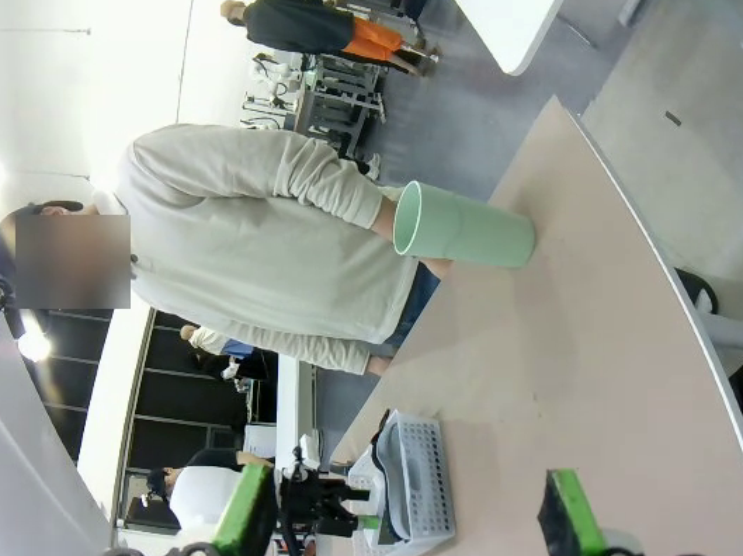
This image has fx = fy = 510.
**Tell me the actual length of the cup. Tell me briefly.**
Maybe 17.3 centimeters.

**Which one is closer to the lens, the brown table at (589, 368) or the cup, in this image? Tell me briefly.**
Looks like the brown table.

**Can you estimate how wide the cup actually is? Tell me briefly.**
Looks like 7.2 centimeters.

